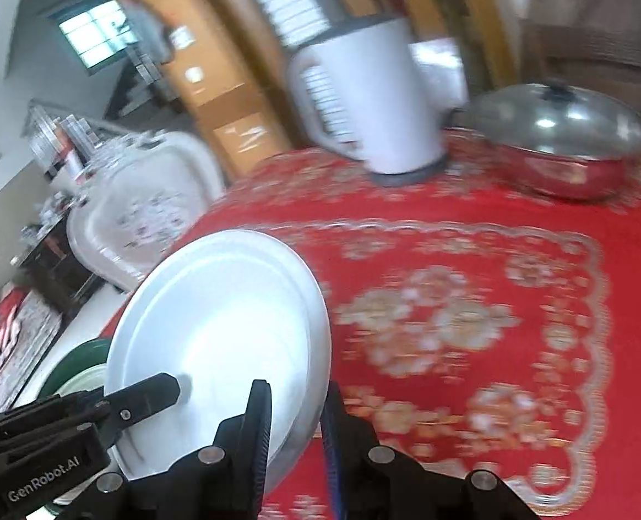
The distance between the camera and the point at <244, 100> comes out to one hundred eleven centimetres.
The distance between the camera and the point at <312, 16> comes out to eighty-seven centimetres.
The distance between the camera and the point at <472, 63> comes out to seventy-seven centimetres.
The distance between the camera and the point at <162, 80> comes out to three hundred centimetres.
The distance between the camera and the point at <402, 242> comes out to thirty-nine centimetres.
